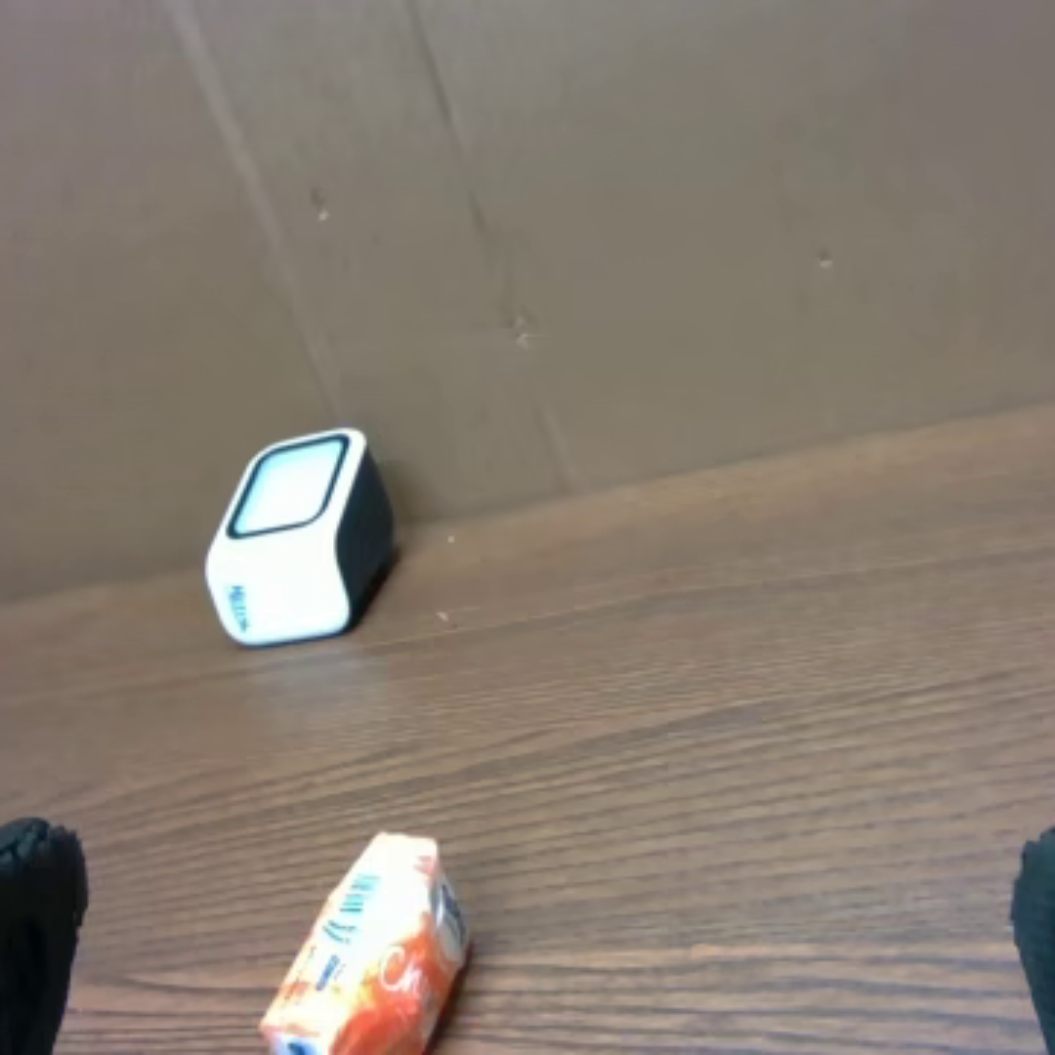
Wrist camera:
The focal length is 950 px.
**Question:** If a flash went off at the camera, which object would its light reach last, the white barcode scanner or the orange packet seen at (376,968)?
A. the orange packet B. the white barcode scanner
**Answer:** B

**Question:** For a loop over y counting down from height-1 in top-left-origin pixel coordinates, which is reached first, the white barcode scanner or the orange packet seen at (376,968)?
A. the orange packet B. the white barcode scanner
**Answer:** A

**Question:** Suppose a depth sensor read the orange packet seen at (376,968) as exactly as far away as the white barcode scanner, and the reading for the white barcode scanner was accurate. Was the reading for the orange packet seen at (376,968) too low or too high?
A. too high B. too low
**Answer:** A

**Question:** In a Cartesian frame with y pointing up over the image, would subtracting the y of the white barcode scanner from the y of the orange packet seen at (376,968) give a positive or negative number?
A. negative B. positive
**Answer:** A

